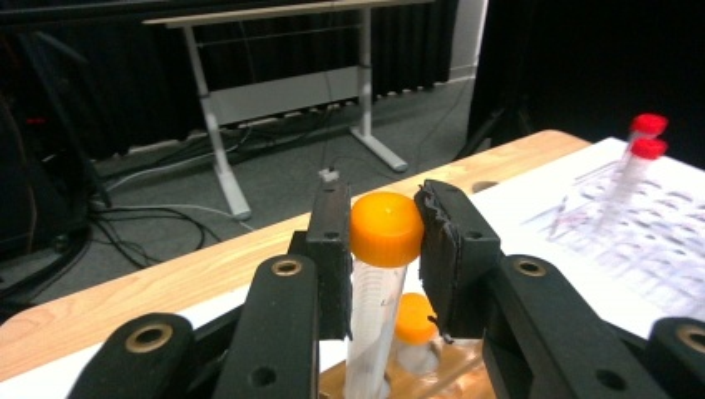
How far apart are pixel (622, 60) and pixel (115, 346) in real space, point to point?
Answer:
135.4 centimetres
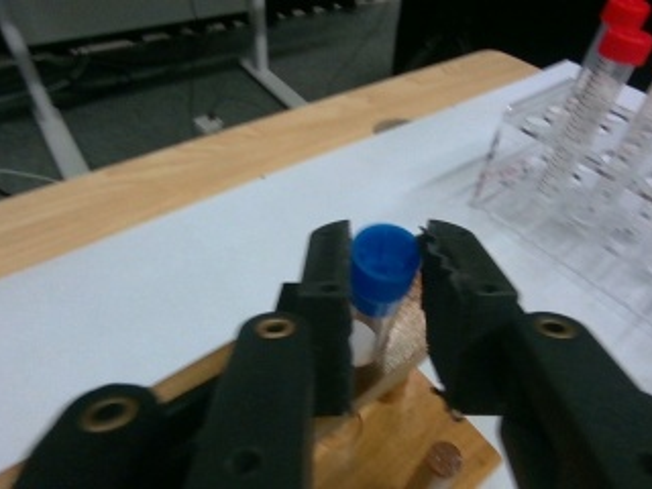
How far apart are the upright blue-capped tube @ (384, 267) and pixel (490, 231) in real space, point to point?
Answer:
22.1 centimetres
